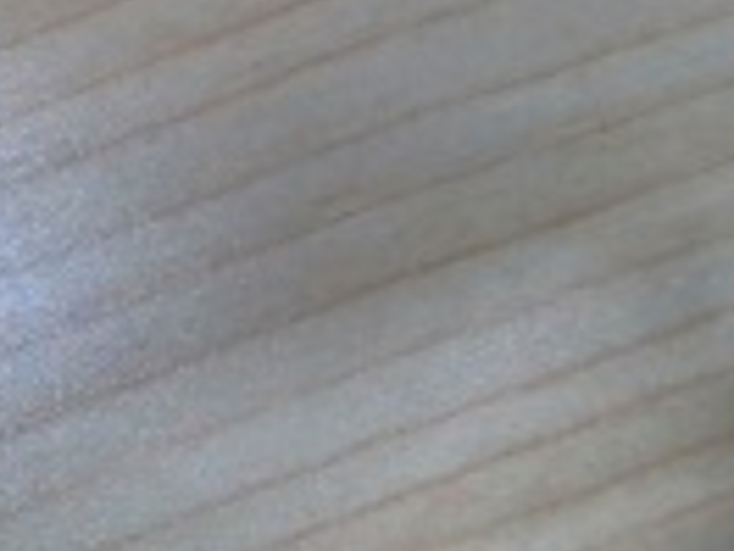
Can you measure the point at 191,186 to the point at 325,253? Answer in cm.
Around 1.7 centimeters, point to point.
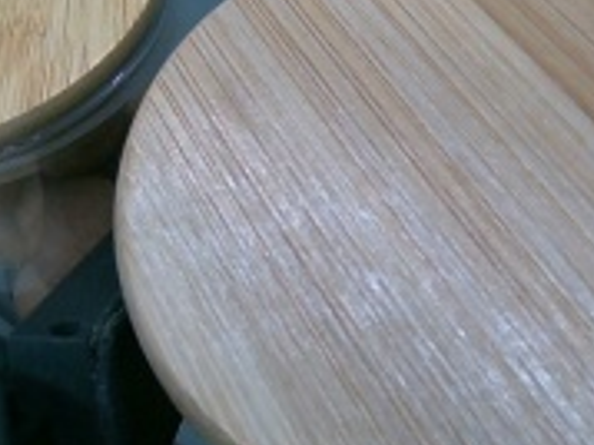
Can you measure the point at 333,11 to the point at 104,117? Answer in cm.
Around 4.7 centimeters, point to point.
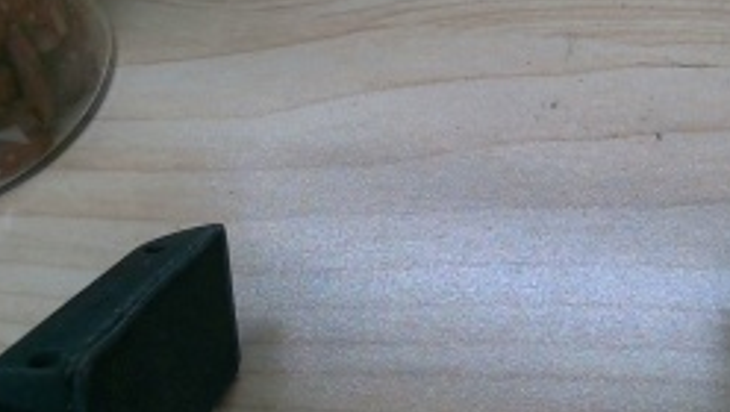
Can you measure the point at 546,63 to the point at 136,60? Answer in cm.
Around 11.5 centimeters, point to point.
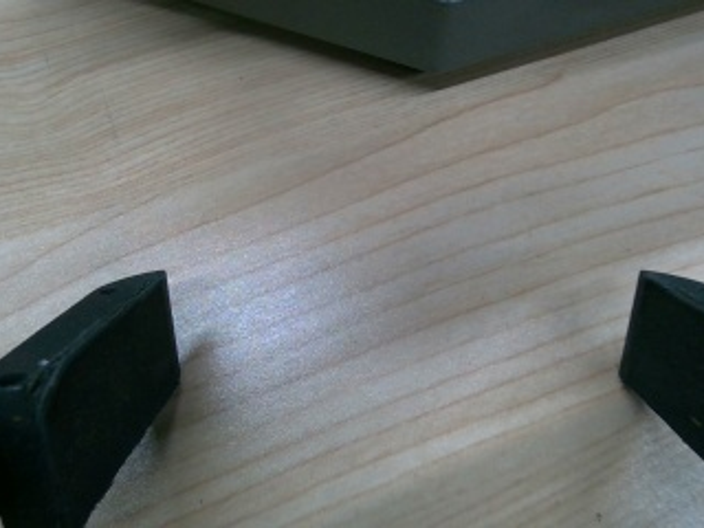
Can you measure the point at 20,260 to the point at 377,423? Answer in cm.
Around 11.5 centimeters, point to point.
